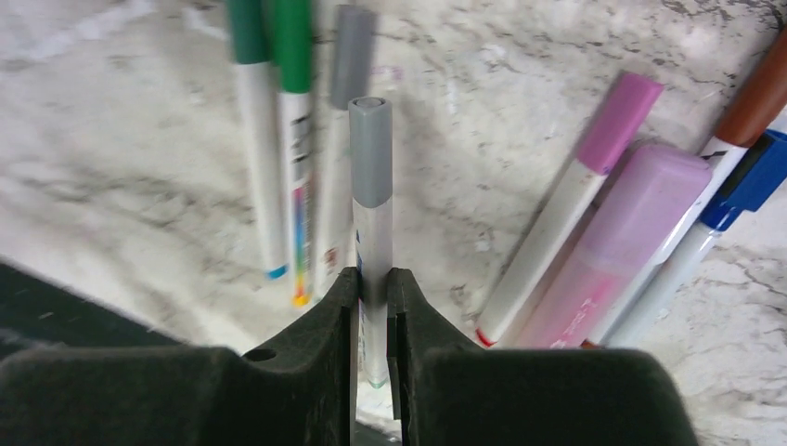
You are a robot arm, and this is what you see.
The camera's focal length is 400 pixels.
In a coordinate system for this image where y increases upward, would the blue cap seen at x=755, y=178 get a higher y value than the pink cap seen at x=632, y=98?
no
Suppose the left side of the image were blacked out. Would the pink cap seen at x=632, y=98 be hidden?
no
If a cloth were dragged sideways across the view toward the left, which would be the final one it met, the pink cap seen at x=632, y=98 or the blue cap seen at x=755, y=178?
the pink cap
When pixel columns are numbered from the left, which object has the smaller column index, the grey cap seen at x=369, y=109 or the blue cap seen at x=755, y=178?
the grey cap
